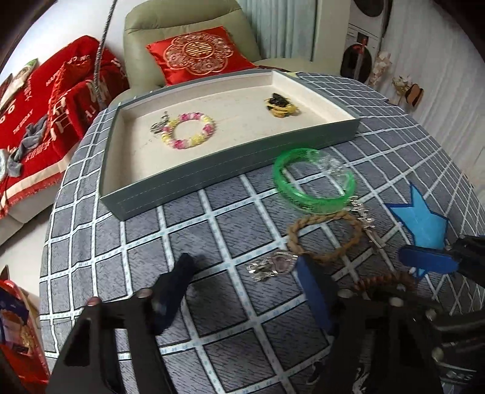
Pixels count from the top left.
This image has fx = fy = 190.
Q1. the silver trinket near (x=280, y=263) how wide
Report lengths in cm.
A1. 1.5 cm

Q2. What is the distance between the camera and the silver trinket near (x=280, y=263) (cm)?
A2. 12.4 cm

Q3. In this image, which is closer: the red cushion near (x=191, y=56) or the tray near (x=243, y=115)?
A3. The tray

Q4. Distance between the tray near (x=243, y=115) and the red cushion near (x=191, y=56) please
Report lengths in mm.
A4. 675 mm

